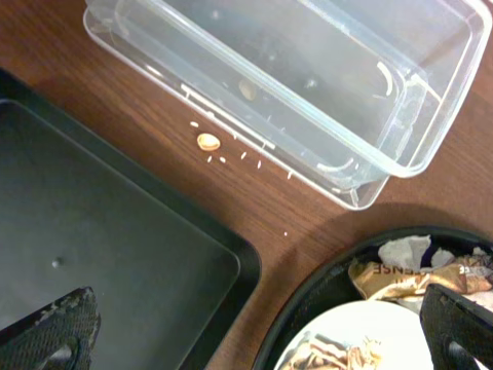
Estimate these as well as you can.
With respect to the gripper tips, the lateral displacement of the shallow black tray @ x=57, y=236 is 16.3 cm left.
The camera is separated from the small crumb by 30.9 cm.
Moving straight along its axis, the tool tip reaches the level of the shallow black tray after 14.7 cm.
The side offset from the fingertips to the small crumb works out to 3.7 cm left.
